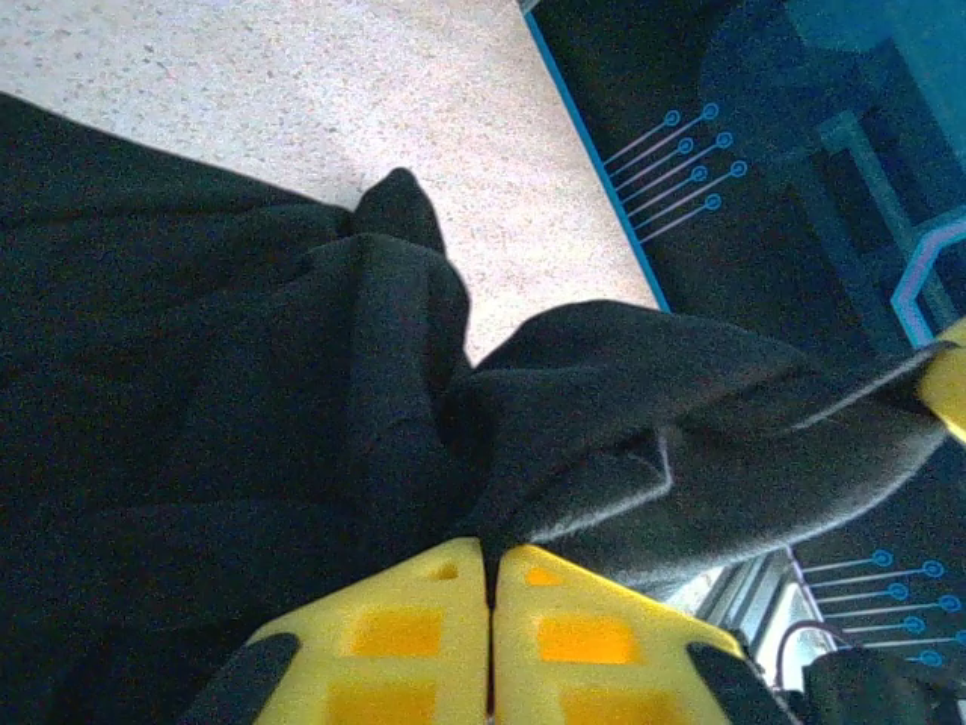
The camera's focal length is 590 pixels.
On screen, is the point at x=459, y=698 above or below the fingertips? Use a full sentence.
In the picture, the point at x=459, y=698 is below the fingertips.

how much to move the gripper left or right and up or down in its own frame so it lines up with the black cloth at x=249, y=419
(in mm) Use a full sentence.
Aligning the claw with the black cloth at x=249, y=419 in gripper coordinates takes 80 mm left and 32 mm down.

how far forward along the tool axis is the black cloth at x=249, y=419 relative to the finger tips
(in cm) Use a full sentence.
Along the gripper's pointing direction, the black cloth at x=249, y=419 lies ahead of the fingertips by 9.4 cm.

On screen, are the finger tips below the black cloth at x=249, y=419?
Yes.

